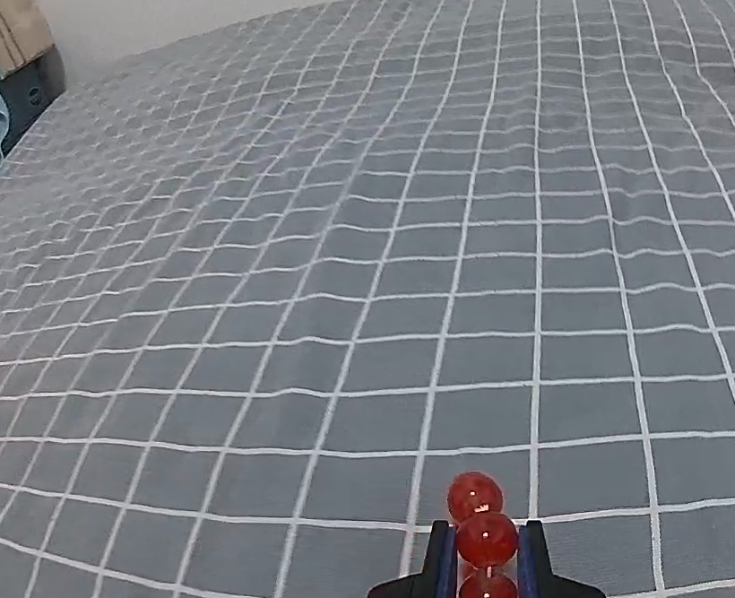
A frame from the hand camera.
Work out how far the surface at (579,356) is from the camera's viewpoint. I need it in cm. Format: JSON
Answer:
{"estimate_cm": 25.9}
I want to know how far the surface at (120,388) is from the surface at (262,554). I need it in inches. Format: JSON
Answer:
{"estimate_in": 6.4}
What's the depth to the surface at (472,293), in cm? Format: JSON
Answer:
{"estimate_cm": 31.4}
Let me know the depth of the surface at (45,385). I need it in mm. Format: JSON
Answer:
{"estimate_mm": 351}
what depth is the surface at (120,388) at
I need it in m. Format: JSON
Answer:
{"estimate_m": 0.320}
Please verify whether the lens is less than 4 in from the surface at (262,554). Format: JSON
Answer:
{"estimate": false}
